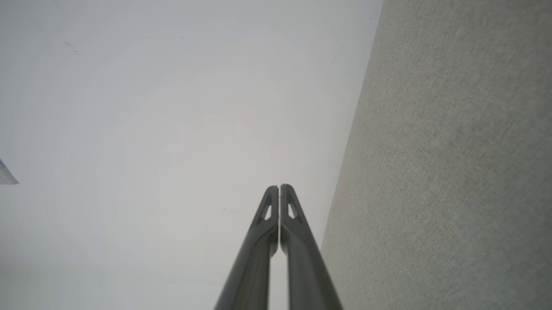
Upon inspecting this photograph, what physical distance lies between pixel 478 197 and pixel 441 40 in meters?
0.130

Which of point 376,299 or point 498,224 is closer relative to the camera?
point 498,224

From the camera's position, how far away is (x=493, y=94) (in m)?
0.129

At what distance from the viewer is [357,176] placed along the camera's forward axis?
351 millimetres

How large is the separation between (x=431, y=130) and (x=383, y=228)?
0.434ft

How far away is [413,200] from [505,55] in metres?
0.133

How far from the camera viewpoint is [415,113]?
0.204 metres

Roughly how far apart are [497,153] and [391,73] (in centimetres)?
16.5

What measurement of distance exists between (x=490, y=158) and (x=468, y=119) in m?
0.032

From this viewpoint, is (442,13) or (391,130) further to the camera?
(391,130)

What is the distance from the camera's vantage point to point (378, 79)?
292mm

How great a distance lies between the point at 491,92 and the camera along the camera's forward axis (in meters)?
0.129

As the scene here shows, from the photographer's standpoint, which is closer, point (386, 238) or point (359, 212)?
point (386, 238)

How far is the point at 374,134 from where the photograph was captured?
0.293 m

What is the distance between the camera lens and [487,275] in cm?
13.0

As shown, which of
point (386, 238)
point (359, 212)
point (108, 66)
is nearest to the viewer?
point (386, 238)

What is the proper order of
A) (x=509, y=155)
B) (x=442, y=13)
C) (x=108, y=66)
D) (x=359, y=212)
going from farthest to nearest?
(x=108, y=66) → (x=359, y=212) → (x=442, y=13) → (x=509, y=155)

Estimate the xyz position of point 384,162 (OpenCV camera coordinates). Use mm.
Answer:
(135, 10, 262)

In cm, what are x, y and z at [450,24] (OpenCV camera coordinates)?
(14.1, -10.4, 16.3)

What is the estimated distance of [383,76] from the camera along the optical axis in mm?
279

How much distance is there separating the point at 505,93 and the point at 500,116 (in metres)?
0.014

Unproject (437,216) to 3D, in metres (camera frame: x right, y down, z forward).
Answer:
(0.135, 0.052, 0.172)

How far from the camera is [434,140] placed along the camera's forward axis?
179 millimetres
